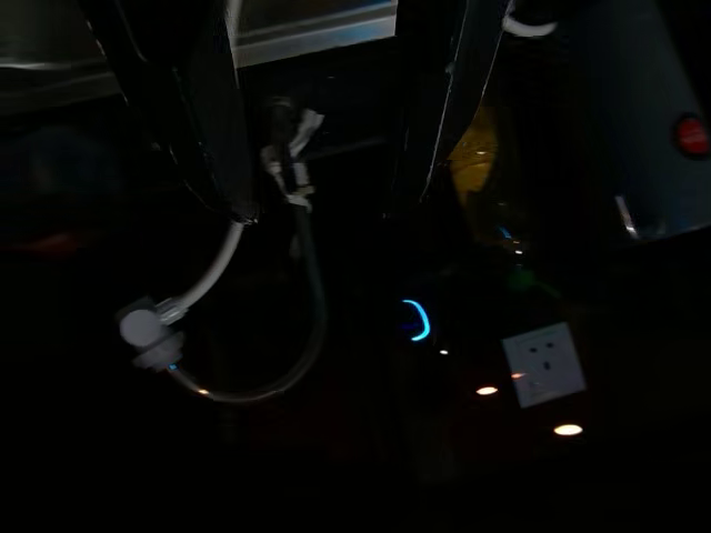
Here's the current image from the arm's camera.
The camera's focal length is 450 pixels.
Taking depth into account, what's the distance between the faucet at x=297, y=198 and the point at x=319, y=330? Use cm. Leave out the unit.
13.6
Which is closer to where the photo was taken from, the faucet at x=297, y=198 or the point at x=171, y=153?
point at x=171, y=153
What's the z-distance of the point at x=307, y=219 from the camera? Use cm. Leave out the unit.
46.2
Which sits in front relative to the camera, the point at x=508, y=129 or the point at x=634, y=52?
point at x=634, y=52
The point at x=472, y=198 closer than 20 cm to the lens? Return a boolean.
false
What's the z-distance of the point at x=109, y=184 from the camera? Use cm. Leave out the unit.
46.1
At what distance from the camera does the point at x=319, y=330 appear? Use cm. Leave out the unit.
44.4
